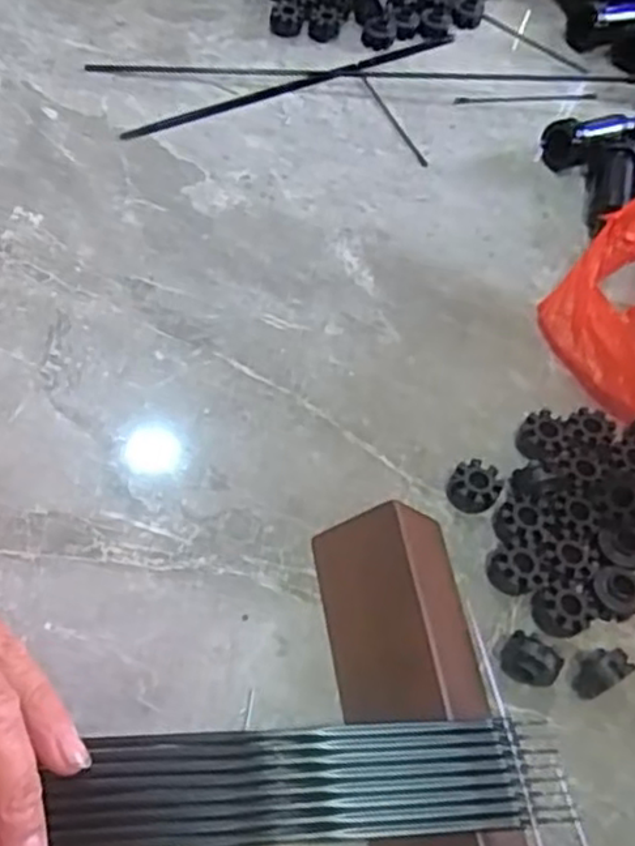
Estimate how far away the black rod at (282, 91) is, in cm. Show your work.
Edge pixels: (119, 137), (452, 40)
Actual span: about 19.1 cm
Span in pixels = sqrt((452 - 119)^2 + (137 - 40)^2) = 347 px
Focal length: about 820 px
Depth = focal length * actual span / span in pixels = 820 * 19.1 / 347 = 45.1 cm
